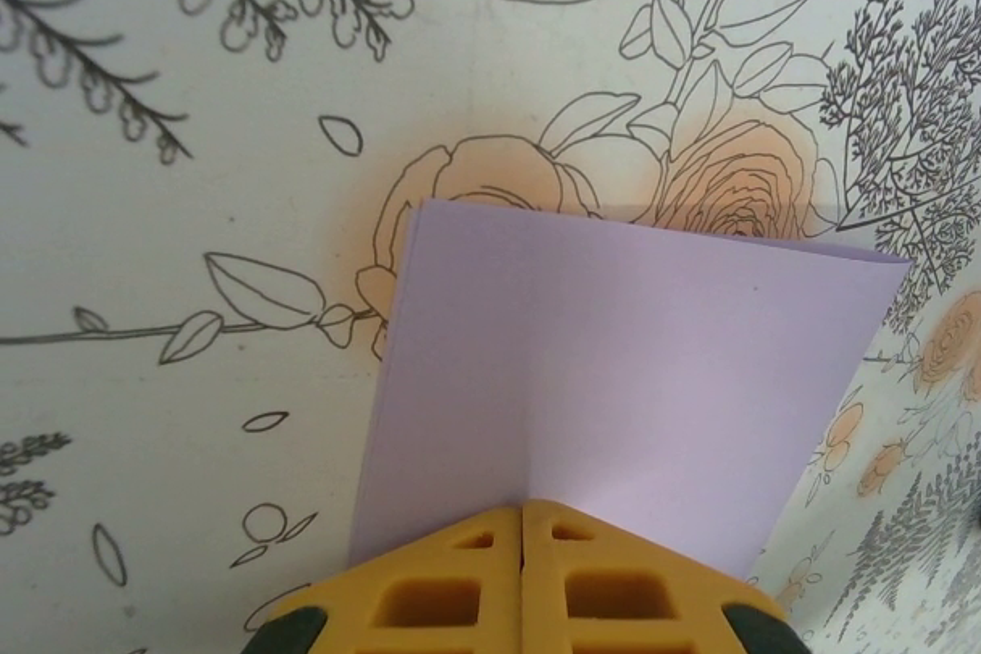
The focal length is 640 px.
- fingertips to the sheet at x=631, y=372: 0.029 metres
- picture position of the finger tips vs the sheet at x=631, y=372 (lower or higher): lower
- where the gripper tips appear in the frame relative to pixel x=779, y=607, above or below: above
